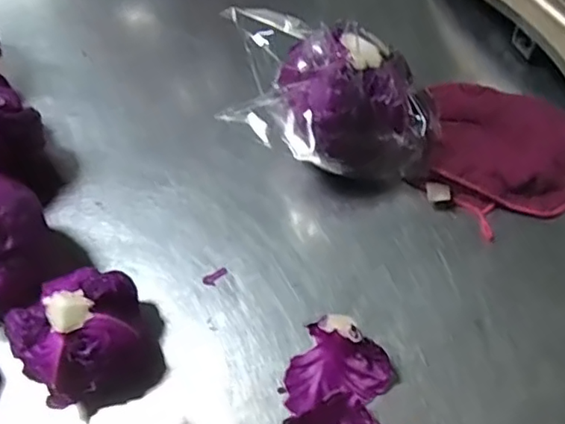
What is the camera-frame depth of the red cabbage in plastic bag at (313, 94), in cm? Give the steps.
Edge pixels: (216, 117), (436, 117)
Real size across the line of sight ≈ 20.7 cm
Apparent size = 436 - 216 = 220 px
Focal length ≈ 590 px
Distance from the camera = focal length * real size / apparent size = 590 * 20.7 / 220 = 55.5 cm
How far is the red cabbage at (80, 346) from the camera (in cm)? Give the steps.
Edge pixels: (13, 354), (138, 298)
Real size across the line of sight ≈ 11.0 cm
Apparent size = sqrt((138 - 13)^2 + (354 - 298)^2) = 137 px
Distance from the camera = focal length * real size / apparent size = 590 * 11.0 / 137 = 47.4 cm
